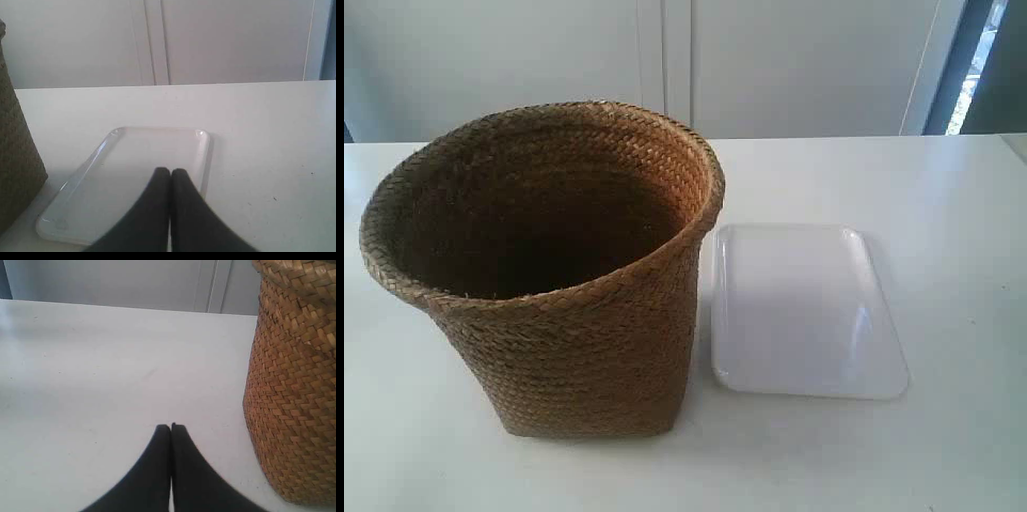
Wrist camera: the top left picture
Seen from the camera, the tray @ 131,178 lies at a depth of 16.7 inches.
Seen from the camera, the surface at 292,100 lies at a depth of 22.7 inches.
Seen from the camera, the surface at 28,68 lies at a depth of 34.0 inches.
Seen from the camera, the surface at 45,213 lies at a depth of 15.2 inches.
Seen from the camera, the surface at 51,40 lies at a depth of 31.9 inches.
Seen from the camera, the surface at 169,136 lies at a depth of 20.2 inches.
